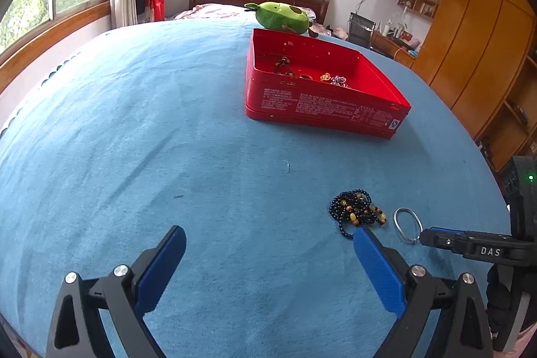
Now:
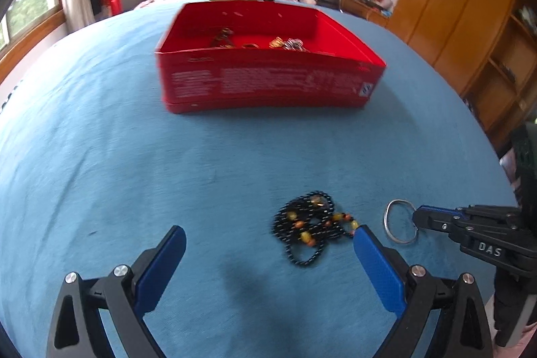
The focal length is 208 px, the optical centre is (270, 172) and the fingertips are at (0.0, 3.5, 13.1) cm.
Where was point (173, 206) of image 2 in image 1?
[258, 185]
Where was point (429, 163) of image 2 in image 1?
[437, 187]
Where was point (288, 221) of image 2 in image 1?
[340, 205]
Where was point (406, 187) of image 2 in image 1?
[418, 201]
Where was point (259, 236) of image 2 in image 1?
[321, 214]
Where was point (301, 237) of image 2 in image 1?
[349, 217]
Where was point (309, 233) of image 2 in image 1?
[355, 215]
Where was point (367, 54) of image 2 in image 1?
[397, 97]
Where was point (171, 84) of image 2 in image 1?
[260, 96]
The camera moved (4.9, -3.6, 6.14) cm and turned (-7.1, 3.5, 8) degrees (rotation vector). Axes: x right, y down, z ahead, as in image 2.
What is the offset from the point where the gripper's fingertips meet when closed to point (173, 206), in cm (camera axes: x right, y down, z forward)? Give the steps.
Same point in image 1: (258, 185)
Lens distortion: too large to triangulate
Depth ≈ 14.3 cm
Right of the camera ≈ -7.2 cm
Down from the camera ≈ 2.6 cm
From the fingertips = (right, down, depth) - fingertips = (-7.2, 2.6, 14.3) - (0.0, 3.5, 13.1) = (-7.2, -0.9, 1.2) cm
Is that point where the fingertips would close? no
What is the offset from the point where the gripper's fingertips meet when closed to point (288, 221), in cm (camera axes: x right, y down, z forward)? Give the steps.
Same point in image 1: (340, 205)
Lens distortion: small
Corrected for the turn = (340, 205) rotated by (7.1, -3.5, -8) degrees = (328, 170)
Parallax in y = 170 - 221 = -51 px
Pixels from centre = 170 - 172 = -2 px
Depth = (focal length × move down - pixels from centre × move ahead) / parallax = (208 × (-3.6) - (-2) × 6.14) / (-51) = (-748.8 - (-12.28)) / (-51) = -736.52 / (-51) = 14.4 cm
Right of the camera = (x - centre x) × depth / focal length = (288 - 270) × 14.4 / 208 = 1.2 cm
Down from the camera = (y - centre y) × depth / focal length = (221 - 172) × 14.4 / 208 = 3.4 cm
From the fingertips = (right, down, depth) - fingertips = (1.2, 3.4, 14.4) - (0.0, 3.5, 13.1) = (1.2, -0.1, 1.3) cm
Is that point where the fingertips would close? maybe
